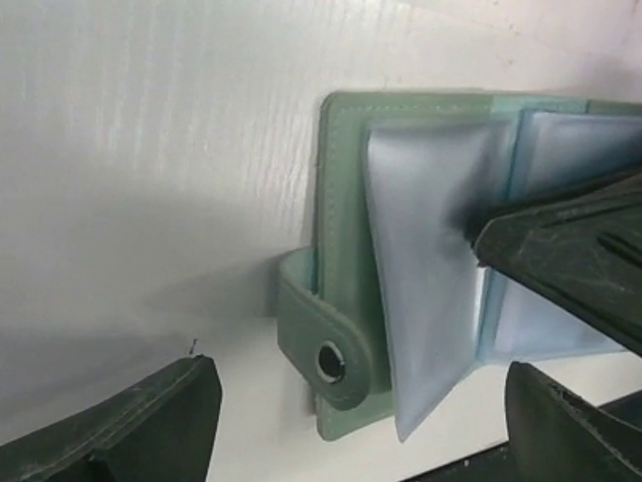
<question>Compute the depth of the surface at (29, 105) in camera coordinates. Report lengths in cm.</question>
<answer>12.5 cm</answer>
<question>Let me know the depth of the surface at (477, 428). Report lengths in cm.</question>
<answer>25.8 cm</answer>
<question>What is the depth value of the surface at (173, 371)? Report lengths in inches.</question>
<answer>5.1 in</answer>
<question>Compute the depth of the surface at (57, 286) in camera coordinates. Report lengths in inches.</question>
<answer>5.5 in</answer>
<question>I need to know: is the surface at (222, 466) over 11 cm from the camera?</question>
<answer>yes</answer>
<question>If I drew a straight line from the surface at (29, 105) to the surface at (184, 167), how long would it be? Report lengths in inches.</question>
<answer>1.3 in</answer>
